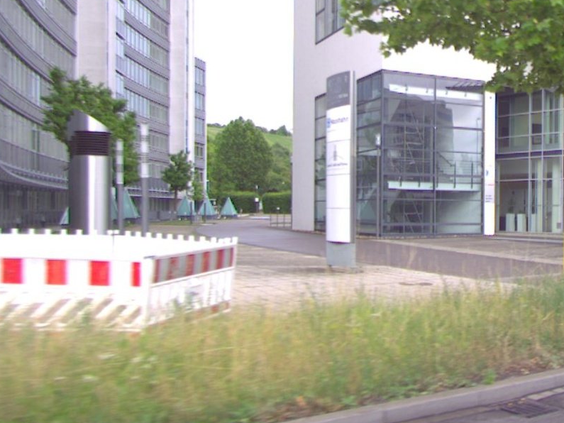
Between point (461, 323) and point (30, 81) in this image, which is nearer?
point (461, 323)

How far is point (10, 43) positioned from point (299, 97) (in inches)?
679

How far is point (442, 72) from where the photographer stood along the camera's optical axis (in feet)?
110

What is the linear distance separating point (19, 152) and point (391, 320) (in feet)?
151

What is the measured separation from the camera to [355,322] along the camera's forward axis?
671cm

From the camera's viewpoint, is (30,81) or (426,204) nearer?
(426,204)

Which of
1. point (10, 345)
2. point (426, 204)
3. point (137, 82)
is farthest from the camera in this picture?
point (137, 82)

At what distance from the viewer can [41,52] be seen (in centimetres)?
5596

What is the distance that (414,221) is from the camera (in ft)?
109

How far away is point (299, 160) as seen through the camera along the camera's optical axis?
4451 cm

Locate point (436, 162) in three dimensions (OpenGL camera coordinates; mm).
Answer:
(7537, 2307, -33622)

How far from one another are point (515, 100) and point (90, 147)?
82.6 ft

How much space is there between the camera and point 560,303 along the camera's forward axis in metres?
7.99

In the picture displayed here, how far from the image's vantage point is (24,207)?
50183 millimetres

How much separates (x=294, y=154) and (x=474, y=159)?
13.8 m

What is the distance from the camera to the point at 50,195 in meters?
58.0

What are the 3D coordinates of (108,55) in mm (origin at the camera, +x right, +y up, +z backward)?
(-15353, 13767, -69396)

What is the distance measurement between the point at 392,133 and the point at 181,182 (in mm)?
48668

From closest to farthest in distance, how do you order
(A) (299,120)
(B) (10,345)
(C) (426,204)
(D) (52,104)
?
(B) (10,345)
(D) (52,104)
(C) (426,204)
(A) (299,120)

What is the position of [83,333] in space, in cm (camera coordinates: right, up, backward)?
(-144, -88, -569)

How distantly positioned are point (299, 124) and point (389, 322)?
125ft

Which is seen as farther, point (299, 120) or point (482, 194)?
point (299, 120)

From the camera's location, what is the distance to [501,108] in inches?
1614
